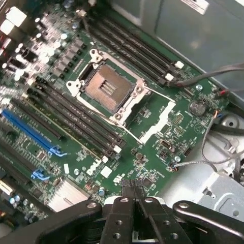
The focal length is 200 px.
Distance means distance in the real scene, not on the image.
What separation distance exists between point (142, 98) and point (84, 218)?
20.9 cm

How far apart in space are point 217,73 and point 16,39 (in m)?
0.266

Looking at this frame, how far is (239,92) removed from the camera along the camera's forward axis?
255mm

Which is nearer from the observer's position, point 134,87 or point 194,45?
point 194,45

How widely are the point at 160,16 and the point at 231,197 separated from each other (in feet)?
0.666

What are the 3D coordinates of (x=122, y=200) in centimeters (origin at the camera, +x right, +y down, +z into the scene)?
(0.0, 4.3, 11.0)

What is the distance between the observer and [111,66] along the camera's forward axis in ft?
0.922

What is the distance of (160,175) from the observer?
0.277 meters

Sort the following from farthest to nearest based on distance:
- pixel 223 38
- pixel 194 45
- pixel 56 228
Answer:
pixel 194 45, pixel 223 38, pixel 56 228

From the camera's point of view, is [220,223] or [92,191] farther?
[92,191]

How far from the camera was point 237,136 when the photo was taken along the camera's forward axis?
0.948ft

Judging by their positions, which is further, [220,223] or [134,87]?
[134,87]

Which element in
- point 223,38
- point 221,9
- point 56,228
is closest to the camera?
point 56,228

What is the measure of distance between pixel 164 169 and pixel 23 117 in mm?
216

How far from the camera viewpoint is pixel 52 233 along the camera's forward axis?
0.257 ft

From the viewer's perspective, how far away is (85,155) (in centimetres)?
28.4

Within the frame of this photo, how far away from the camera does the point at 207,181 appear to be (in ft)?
0.663

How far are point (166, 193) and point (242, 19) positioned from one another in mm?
230

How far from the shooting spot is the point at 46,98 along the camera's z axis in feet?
0.937

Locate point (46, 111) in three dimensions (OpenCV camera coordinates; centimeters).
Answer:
(-10.8, -1.6, 28.6)

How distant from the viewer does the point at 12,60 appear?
0.905 feet

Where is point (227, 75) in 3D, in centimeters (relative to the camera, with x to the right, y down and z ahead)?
(12.4, -5.5, 23.6)

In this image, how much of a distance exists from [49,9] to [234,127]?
12.44 inches
